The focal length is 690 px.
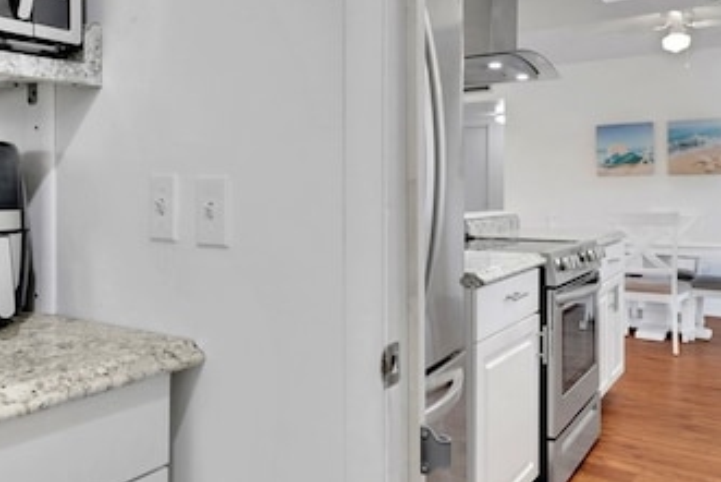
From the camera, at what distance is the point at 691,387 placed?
4099mm

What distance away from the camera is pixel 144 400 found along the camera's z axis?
3.53 ft

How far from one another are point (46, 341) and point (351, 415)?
0.54 metres

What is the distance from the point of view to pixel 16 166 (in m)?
1.20

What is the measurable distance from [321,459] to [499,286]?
1.24 m

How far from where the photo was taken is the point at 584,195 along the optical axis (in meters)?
6.85

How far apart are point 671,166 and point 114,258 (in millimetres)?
6166

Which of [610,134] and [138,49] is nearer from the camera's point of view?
[138,49]

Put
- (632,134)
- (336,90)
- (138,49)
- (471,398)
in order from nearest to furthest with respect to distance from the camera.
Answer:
1. (336,90)
2. (138,49)
3. (471,398)
4. (632,134)

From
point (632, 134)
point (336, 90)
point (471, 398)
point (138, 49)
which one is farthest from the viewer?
point (632, 134)

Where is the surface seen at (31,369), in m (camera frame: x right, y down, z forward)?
(-0.46, 0.18, 0.94)

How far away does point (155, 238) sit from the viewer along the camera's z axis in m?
1.20

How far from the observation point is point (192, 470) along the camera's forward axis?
117 centimetres

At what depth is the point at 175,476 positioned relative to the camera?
3.91 ft

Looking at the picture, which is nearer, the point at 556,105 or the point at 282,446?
the point at 282,446

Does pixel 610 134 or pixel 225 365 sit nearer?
pixel 225 365

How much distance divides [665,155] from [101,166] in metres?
6.17

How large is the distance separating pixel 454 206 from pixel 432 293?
25 centimetres

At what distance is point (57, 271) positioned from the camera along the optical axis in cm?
137

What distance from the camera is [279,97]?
105 cm

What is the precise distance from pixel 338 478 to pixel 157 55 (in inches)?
30.3

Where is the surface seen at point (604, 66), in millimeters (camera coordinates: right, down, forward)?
(2306, -1657, 6675)

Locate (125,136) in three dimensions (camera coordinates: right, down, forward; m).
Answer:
(-0.43, -0.19, 1.24)
